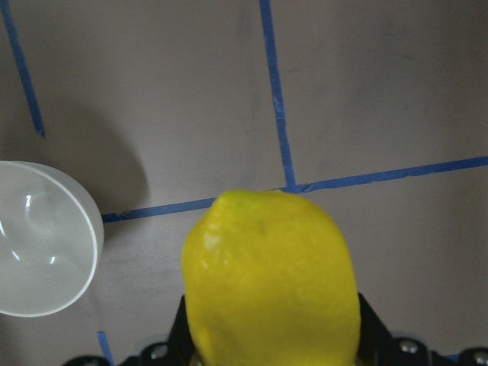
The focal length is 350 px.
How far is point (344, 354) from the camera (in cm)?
12.4
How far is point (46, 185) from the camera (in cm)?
37.1
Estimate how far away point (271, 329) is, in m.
0.116
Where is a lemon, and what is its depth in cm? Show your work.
Position in the image: (270, 285)
Opposite edges: (183, 278), (353, 278)
Size in pixels = 353 - 183 = 170 px
Physical size: about 6.2 cm
Depth = focal length * physical size / size in pixels = 350 * 6.2 / 170 = 12.8 cm
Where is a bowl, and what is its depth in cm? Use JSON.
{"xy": [51, 225], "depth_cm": 38.4}
